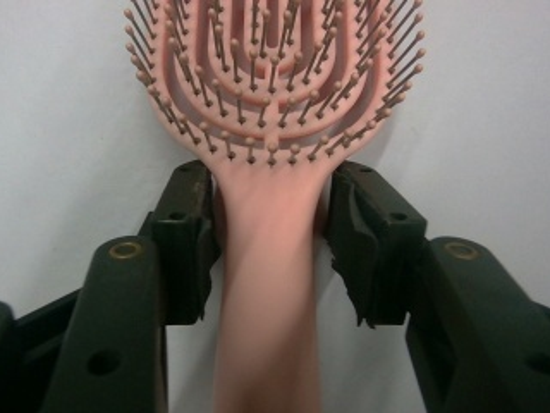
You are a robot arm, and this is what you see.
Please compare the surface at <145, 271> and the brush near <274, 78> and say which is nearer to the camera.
surface at <145, 271>
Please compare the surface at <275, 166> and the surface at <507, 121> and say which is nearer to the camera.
surface at <275, 166>
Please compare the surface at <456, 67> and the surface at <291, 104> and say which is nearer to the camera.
surface at <291, 104>
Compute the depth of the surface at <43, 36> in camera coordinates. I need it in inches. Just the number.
4.4
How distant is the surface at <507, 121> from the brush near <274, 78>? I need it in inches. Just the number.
2.9
